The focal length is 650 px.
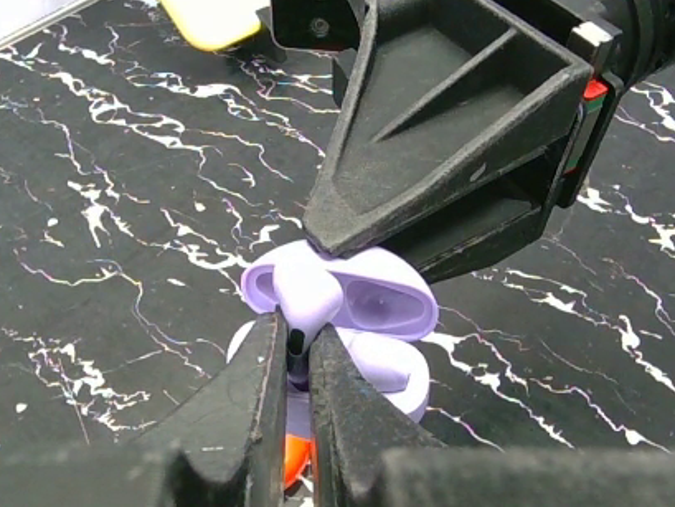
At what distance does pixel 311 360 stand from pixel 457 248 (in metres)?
0.069

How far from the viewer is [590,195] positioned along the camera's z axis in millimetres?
416

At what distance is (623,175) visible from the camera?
428mm

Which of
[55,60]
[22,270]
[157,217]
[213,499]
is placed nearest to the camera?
[213,499]

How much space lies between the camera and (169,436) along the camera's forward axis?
0.081 meters

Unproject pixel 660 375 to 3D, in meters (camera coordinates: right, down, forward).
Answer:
(0.162, 0.061, 0.331)

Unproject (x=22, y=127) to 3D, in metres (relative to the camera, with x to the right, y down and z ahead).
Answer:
(-0.224, -0.089, 0.447)

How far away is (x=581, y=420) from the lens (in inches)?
12.37

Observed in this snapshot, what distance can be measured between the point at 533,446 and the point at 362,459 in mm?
255

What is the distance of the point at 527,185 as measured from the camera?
19.9 cm

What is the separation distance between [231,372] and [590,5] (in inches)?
5.53

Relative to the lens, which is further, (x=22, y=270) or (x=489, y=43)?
(x=22, y=270)

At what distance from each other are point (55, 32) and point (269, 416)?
1.718 ft

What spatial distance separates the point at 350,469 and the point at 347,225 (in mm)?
87

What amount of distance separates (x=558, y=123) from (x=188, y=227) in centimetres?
26.4

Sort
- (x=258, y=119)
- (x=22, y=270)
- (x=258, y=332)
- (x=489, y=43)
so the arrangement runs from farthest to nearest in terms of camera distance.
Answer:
(x=258, y=119) → (x=22, y=270) → (x=489, y=43) → (x=258, y=332)

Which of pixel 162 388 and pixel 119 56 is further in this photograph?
pixel 119 56

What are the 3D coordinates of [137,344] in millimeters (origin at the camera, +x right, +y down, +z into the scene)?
(-105, 47, 334)

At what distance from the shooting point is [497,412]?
315 millimetres

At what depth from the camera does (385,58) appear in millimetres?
189

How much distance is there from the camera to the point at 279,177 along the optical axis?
419 mm

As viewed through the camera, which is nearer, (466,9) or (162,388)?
(466,9)

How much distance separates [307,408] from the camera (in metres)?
0.159
